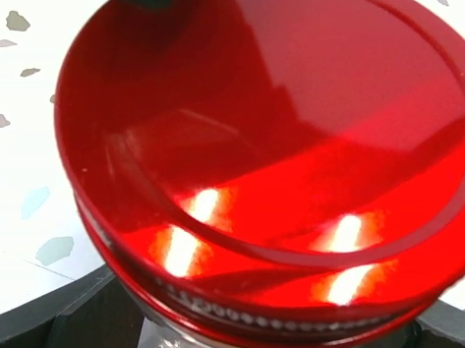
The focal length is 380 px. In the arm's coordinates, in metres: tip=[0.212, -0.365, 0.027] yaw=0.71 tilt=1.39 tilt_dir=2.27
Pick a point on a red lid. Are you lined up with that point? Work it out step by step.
Red lid: at (290, 148)
Spot straight below the gripper: (243, 255)
Error right in the image ≈ 0.004 m
Error up in the image ≈ -0.022 m (measured in the arm's xy plane; from this camera angle, the point appears above the landing spot)
Image right, in the arm's axes = (cos(yaw), sin(yaw)) = (cos(0.71), sin(0.71)) = (0.758, 0.652)
Image up, in the arm's axes = (-sin(yaw), cos(yaw)) = (-0.652, 0.758)
Move = error right × image right + error up × image up = 0.004 × (0.758, 0.652) + (-0.022) × (-0.652, 0.758) = (0.017, -0.014) m
New position = tip + move = (0.212, -0.365) + (0.017, -0.014) = (0.229, -0.379) m
Distance to move = √(0.017² + (-0.014)²) = 0.022 m
Lined up (within 0.02 m)? 0.022 ≥ 0.02, so no
